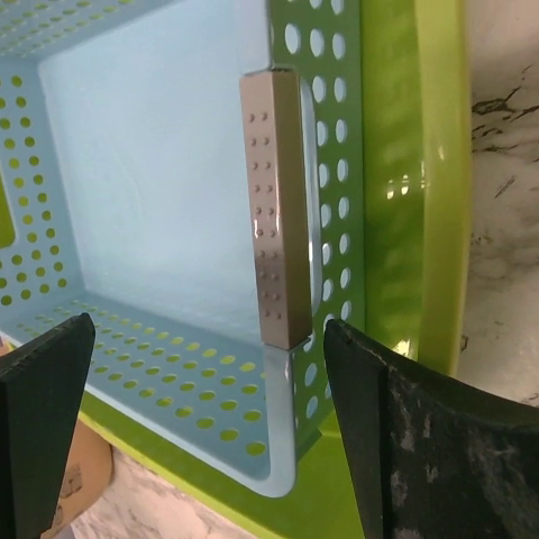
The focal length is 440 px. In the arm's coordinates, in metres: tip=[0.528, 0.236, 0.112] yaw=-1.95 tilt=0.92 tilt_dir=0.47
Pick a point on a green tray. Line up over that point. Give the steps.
Green tray: at (403, 47)
Spot straight below the gripper: (345, 269)
Offset right in the picture ≈ 0.026 m
Offset up in the picture ≈ 0.091 m
Picture right, in the arm's axes = (cos(yaw), sin(yaw)) = (cos(-1.95), sin(-1.95)) = (-0.370, -0.929)
Picture up, in the arm's axes = (-sin(yaw), cos(yaw)) = (0.929, -0.370)
Move = offset right × picture right + offset up × picture up = 0.026 × (-0.370, -0.929) + 0.091 × (0.929, -0.370) = (0.075, -0.058) m
Target = tip + move = (0.528, 0.236) + (0.075, -0.058) = (0.603, 0.178) m
Length of the move = √(0.075² + (-0.058)²) = 0.095 m
Lined up before moving (within 0.02 m)? 0.095 ≥ 0.02, so no
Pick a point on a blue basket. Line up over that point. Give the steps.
Blue basket: at (99, 107)
Spot straight below the gripper: (345, 269)
Offset right in the picture ≈ -0.188 m
Offset up in the picture ≈ 0.081 m
Picture right, in the arm's axes = (cos(yaw), sin(yaw)) = (cos(-1.95), sin(-1.95)) = (-0.370, -0.929)
Picture up, in the arm's axes = (-sin(yaw), cos(yaw)) = (0.929, -0.370)
Move = offset right × picture right + offset up × picture up = -0.188 × (-0.370, -0.929) + 0.081 × (0.929, -0.370) = (0.145, 0.145) m
Target = tip + move = (0.528, 0.236) + (0.145, 0.145) = (0.673, 0.381) m
Length of the move = √(0.145² + 0.145²) = 0.205 m
Lined up before moving (within 0.02 m)? 0.205 ≥ 0.02, so no
